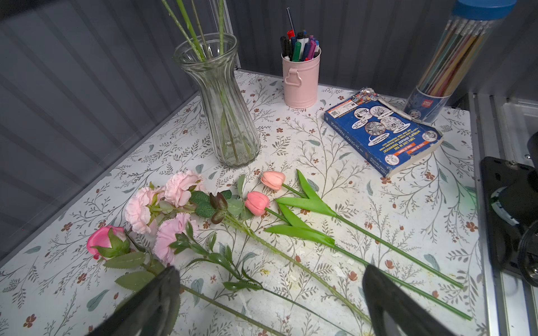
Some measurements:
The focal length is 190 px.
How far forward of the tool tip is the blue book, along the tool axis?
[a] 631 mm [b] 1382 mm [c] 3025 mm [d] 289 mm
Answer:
d
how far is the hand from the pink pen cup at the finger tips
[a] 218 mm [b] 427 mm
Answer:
b
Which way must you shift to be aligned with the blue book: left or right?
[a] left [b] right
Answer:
b
